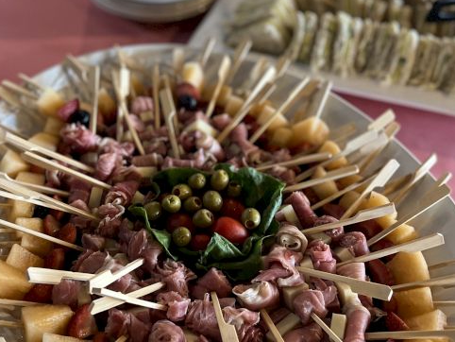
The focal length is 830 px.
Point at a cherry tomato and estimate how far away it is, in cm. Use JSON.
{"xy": [231, 230], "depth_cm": 62.3}
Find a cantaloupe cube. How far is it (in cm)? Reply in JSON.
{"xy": [3, 282], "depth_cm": 58.4}
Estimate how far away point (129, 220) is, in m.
0.642
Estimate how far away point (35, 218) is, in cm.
64.0
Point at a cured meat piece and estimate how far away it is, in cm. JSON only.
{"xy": [258, 296], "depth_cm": 58.3}
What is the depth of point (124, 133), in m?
0.736
